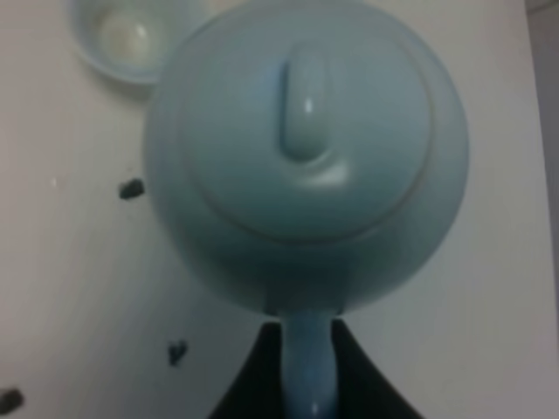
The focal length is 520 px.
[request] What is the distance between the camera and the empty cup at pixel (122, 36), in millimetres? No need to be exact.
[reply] 240 mm.
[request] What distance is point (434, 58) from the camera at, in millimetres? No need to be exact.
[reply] 330 mm.
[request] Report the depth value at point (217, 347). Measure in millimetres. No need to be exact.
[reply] 264 mm.
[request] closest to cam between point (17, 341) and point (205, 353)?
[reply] Point (17, 341).
